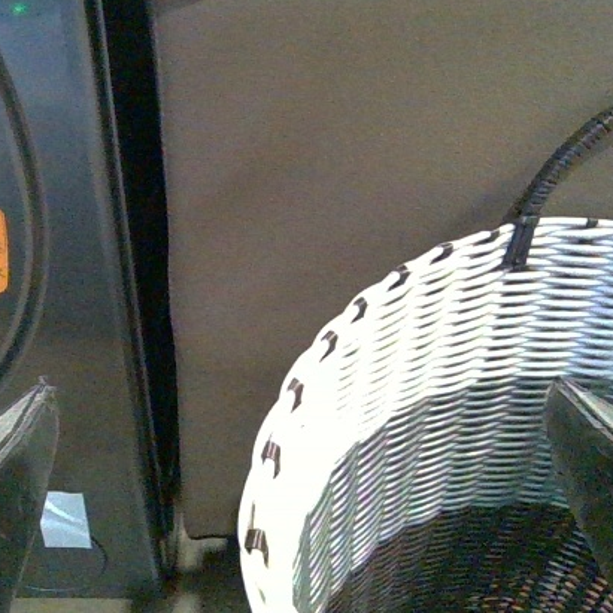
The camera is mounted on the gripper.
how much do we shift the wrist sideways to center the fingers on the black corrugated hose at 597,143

right: 19.3 centimeters

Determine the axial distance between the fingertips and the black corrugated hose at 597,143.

approximately 24.5 centimeters

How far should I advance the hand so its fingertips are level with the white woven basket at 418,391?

approximately 19.8 centimeters

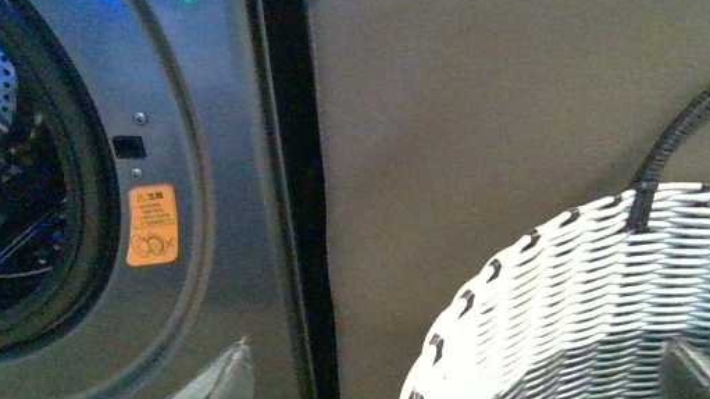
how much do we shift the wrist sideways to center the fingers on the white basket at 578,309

right: 10.9 centimeters

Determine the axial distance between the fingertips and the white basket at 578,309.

approximately 21.1 centimeters

